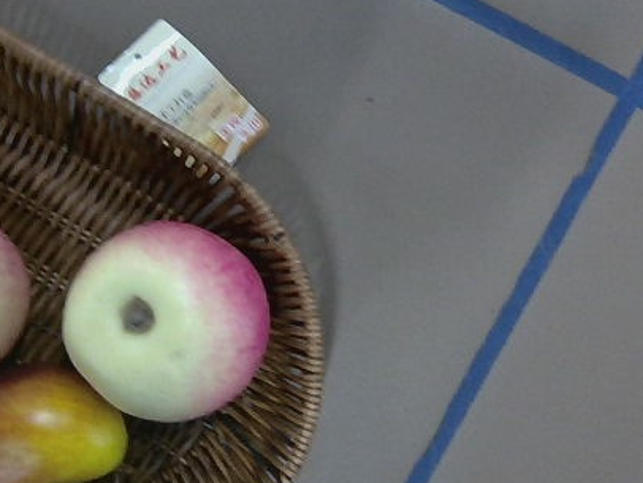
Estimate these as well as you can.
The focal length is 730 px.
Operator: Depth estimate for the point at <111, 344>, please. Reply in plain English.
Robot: It's about 27.2 centimetres away.
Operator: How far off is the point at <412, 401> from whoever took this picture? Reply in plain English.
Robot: It's about 36.3 centimetres away.
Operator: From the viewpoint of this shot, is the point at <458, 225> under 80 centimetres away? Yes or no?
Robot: Yes.
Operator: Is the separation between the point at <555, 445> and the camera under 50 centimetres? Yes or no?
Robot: Yes.
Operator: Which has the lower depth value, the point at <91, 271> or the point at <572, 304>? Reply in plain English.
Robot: Pretty sure it's the point at <91, 271>.
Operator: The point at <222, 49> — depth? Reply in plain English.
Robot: About 34.1 centimetres from the camera.
